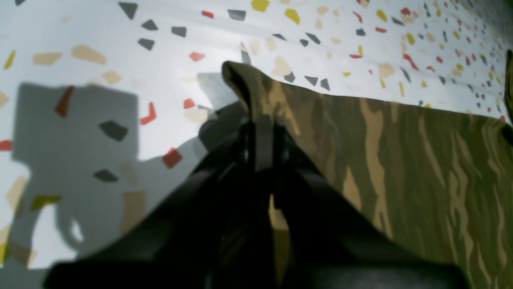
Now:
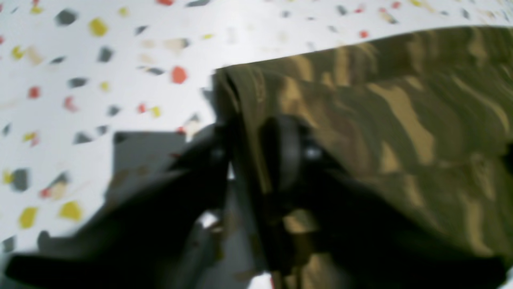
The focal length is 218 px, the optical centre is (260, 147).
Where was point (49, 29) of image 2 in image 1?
out of view
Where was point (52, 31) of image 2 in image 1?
out of view
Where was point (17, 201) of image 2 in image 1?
out of view
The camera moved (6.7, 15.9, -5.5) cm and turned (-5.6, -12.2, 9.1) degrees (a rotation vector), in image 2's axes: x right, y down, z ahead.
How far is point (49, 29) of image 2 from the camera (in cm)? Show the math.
Match in image 1: out of view, so can't triangulate
Estimated depth ≈ 14.8 cm
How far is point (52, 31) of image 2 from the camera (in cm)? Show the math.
Match in image 1: out of view, so can't triangulate
Estimated depth ≈ 14.8 cm
